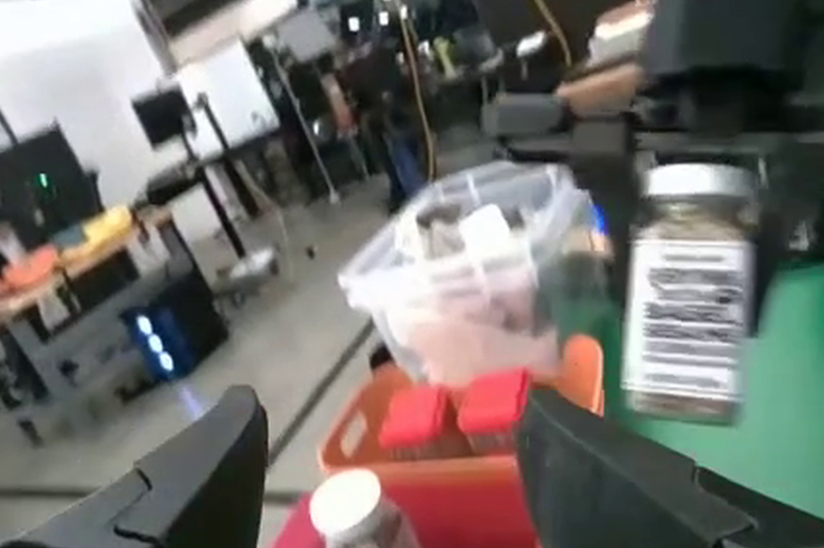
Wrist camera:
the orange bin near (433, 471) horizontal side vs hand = right
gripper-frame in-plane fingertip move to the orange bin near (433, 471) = 5.5 centimetres right, 18.4 centimetres down
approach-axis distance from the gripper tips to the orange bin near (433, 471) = 25.3 centimetres
